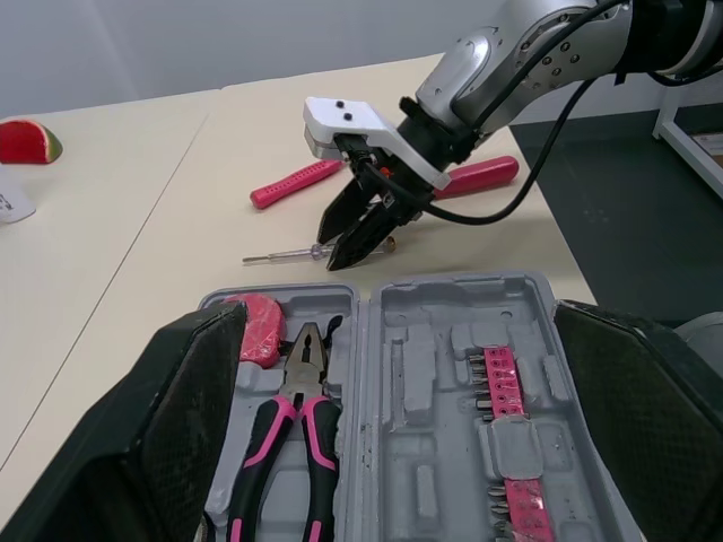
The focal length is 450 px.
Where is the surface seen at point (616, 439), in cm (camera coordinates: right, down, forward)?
(4.4, 3.0, 7.8)

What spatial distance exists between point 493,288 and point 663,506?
0.246m

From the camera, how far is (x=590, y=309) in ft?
0.286

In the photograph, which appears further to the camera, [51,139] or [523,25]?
[51,139]

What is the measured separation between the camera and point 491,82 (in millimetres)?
273

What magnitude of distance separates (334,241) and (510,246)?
0.144 meters

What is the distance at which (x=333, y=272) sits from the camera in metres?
0.364

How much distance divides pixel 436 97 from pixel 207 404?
26.9cm

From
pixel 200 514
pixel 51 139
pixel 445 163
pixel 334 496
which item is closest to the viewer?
pixel 200 514

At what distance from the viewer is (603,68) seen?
0.271 metres

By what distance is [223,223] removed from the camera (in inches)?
17.36

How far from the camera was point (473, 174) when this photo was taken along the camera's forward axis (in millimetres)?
409

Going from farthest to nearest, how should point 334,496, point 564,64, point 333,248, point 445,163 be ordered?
1. point 333,248
2. point 445,163
3. point 564,64
4. point 334,496

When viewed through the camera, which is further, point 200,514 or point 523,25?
point 523,25

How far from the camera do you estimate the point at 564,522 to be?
8.23 inches

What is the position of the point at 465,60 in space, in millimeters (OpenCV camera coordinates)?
(65, -135, 282)

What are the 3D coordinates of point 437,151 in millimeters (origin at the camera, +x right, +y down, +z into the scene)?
(50, -82, 303)

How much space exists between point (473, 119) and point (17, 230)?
0.502 metres

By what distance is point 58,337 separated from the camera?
35.7cm

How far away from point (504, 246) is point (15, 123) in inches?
26.01

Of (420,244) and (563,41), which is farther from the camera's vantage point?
(420,244)

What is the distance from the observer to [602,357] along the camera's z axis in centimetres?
8.2

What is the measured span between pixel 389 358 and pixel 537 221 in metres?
0.191
